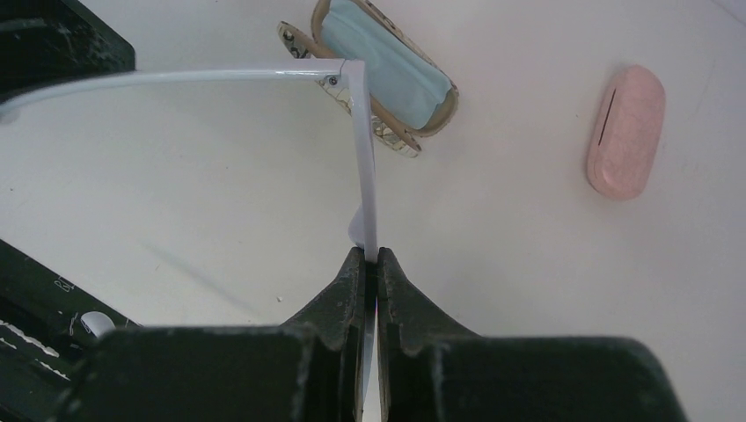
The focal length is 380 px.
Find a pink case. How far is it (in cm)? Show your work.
Pixel: (625, 132)
Edges: (595, 124), (659, 141)
Size in pixels = sqrt((659 - 595)^2 + (141 - 124)^2) = 66 px
Physical size ≈ 6.5 cm
Depth = focal length * physical size / size in pixels = 380 * 6.5 / 66 = 37.4 cm
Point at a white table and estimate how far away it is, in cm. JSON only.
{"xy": [220, 202], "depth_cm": 30.9}
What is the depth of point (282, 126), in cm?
33.5
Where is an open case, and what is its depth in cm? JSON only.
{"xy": [393, 139], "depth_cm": 30.1}
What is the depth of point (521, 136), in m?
0.391
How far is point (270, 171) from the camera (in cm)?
32.4
